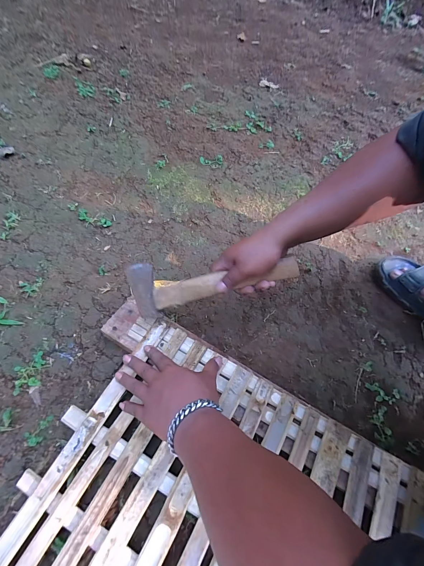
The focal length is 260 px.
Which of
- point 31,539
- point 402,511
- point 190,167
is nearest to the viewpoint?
point 31,539

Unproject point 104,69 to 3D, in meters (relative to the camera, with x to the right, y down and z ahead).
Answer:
(-0.440, -0.872, 1.068)

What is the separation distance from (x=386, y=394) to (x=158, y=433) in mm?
431

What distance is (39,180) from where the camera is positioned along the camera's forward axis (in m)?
0.706

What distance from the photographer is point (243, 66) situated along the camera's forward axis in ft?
3.751

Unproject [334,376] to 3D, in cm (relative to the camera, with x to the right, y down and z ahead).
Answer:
(23.7, 18.1, 50.5)

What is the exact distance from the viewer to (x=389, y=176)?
317 mm

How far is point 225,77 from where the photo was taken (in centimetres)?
109.1

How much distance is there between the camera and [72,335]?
49.3cm

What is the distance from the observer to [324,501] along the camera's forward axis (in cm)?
17.5

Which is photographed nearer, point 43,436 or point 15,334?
point 43,436

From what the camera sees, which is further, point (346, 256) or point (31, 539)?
point (346, 256)

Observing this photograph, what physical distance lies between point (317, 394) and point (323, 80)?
122.8 centimetres

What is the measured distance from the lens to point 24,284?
1.774ft

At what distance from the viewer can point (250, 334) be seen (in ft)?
1.738

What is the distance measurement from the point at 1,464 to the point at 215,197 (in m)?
0.675

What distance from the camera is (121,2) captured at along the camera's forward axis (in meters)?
1.517

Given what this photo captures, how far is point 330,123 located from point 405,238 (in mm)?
516

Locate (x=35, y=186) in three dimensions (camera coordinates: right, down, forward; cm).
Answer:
(-47.0, -25.7, 69.3)

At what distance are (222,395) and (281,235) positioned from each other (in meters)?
0.265

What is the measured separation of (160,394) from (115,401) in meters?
0.110

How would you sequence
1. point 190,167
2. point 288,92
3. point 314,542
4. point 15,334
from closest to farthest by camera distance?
point 314,542 < point 15,334 < point 190,167 < point 288,92

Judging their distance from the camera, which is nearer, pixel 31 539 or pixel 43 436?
pixel 31 539
